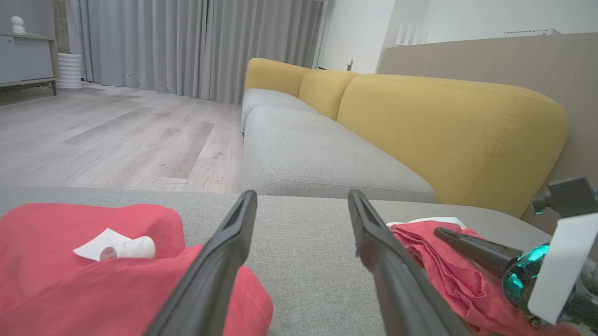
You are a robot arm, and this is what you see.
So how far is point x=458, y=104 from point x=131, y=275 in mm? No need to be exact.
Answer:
roughly 906 mm
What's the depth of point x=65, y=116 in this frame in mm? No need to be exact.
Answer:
roughly 1580 mm
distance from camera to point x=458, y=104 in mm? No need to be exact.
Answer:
roughly 743 mm
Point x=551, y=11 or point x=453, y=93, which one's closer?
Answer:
point x=453, y=93
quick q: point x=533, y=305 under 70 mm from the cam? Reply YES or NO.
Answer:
NO
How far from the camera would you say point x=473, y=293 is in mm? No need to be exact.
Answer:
roughly 199 mm
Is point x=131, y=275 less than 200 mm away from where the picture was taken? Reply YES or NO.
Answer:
YES
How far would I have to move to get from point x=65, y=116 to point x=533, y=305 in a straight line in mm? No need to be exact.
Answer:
roughly 2348 mm
